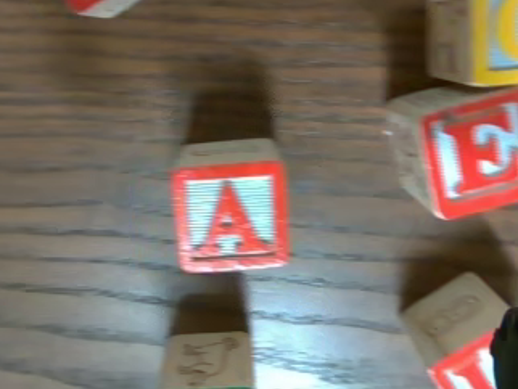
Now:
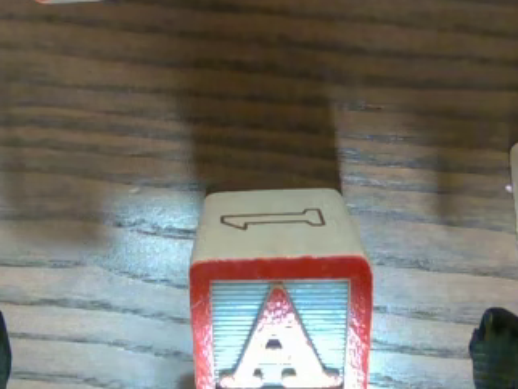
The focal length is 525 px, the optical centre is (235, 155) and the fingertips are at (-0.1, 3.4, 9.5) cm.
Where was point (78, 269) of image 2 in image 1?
[95, 206]
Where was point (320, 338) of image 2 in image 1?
[256, 219]
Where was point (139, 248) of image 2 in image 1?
[138, 188]
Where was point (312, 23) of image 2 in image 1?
[247, 28]
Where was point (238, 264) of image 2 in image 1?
[201, 169]
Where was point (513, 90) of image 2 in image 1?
[382, 66]
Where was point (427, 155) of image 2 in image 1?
[330, 112]
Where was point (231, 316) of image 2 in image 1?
[199, 206]
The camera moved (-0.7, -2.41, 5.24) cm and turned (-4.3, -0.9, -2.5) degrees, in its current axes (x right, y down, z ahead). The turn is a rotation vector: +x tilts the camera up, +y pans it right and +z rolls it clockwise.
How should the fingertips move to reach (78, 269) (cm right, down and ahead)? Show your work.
In image 1: (95, 206)
Lens distortion: small
Without the rotation = (95, 206) rotated by (4.3, 0.9, 2.5) degrees = (103, 160)
Disparity in y = 160 - 269 = -109 px
Pixels from centre = 160 - 155 = 5 px
Depth = (focal length * move down - pixels from centre * move ahead) / disparity = (525 * (-2.41) - 5 * 5.24) / (-109) = (-1265.25 - 26.2) / (-109) = -1291.45 / (-109) = 11.8 cm
Right of the camera = (x - centre x) * depth / focal length = (78 - 235) * 11.8 / 525 = -3.5 cm
Down from the camera = (y - centre y) * depth / focal length = (269 - 155) * 11.8 / 525 = 2.6 cm
Offset = (right, down, depth) - fingertips = (-3.5, 2.6, 11.8) - (-0.1, 3.4, 9.5) = (-3.4, -0.8, 2.3) cm
Between the fingers? no
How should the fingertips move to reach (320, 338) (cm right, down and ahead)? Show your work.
In image 1: (256, 219)
Lens distortion: small
Without the rotation = (256, 219) rotated by (4.3, 0.9, 2.5) degrees = (262, 180)
Disparity in y = 180 - 338 = -158 px
Pixels from centre = 180 - 155 = 25 px
Depth = (focal length * move down - pixels from centre * move ahead) / disparity = (525 * (-2.41) - 25 * 5.24) / (-158) = (-1265.25 - 131) / (-158) = -1396.25 / (-158) = 8.8 cm
Right of the camera = (x - centre x) * depth / focal length = (320 - 235) * 8.8 / 525 = 1.4 cm
Down from the camera = (y - centre y) * depth / focal length = (338 - 155) * 8.8 / 525 = 3.1 cm
Offset = (right, down, depth) - fingertips = (1.4, 3.1, 8.8) - (-0.1, 3.4, 9.5) = (1.5, -0.3, -0.7) cm
Between the fingers? yes
